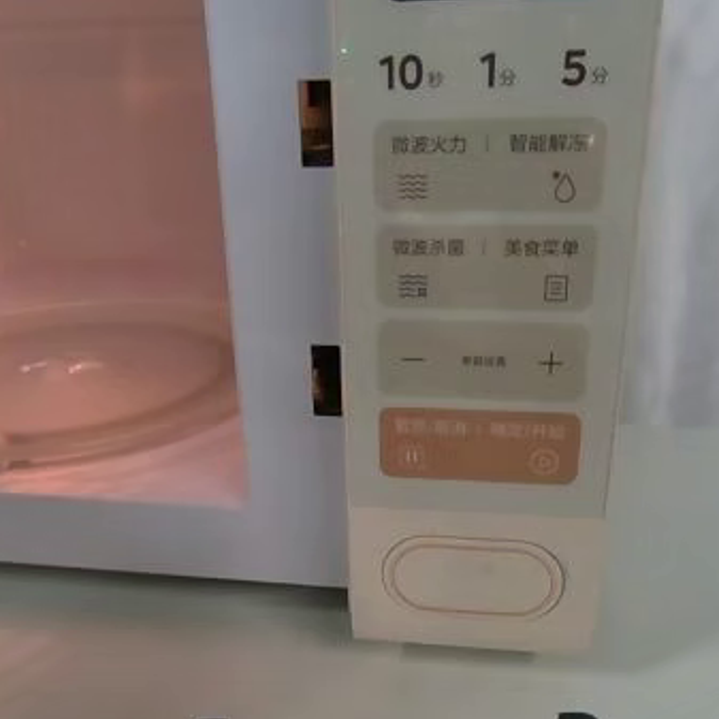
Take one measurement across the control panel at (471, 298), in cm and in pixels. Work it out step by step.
True size ~ 7.7 cm
Edges: (342, 298), (628, 298)
Size in pixels = 628 - 342 = 286 px
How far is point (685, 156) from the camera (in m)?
0.494
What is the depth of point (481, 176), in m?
0.216
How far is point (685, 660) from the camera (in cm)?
29.6
